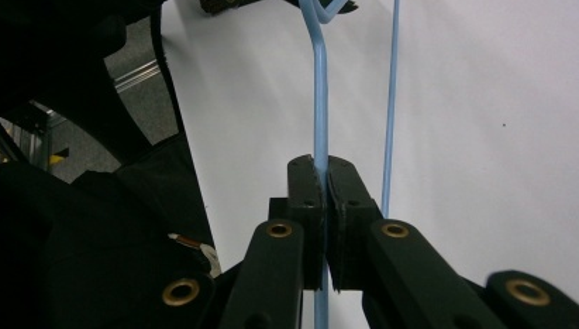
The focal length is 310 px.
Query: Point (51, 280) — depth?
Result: 10.1 in.
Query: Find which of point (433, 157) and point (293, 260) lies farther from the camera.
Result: Point (433, 157).
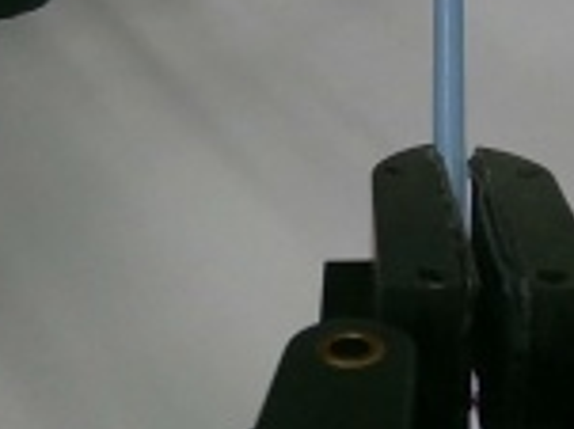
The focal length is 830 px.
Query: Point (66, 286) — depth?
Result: 9.0 in.
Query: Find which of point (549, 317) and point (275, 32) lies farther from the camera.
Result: Point (275, 32).
